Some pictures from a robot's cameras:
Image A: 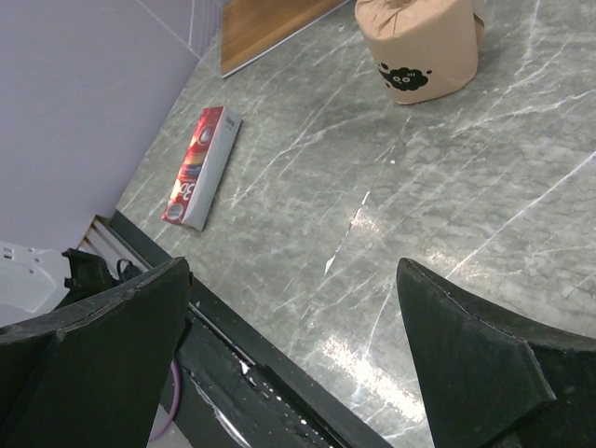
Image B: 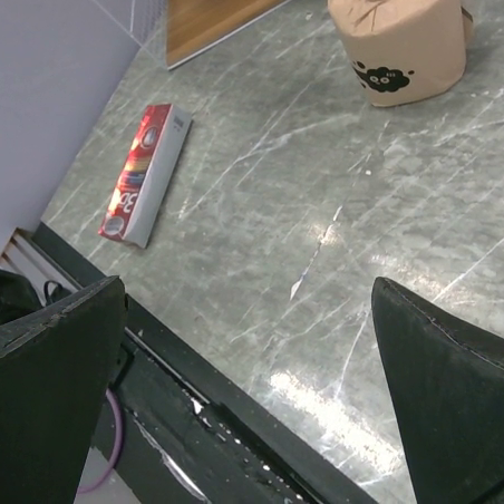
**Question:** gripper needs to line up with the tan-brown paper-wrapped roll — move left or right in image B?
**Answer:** Right

